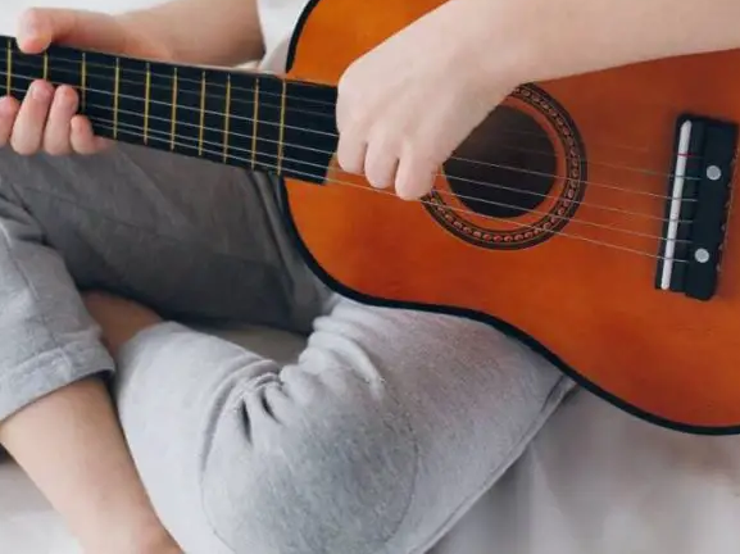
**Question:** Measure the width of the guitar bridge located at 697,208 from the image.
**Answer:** approximately 2.9 cm

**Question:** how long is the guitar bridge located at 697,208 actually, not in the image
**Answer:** approximately 8.1 cm

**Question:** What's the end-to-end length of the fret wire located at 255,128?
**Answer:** approximately 4.5 cm

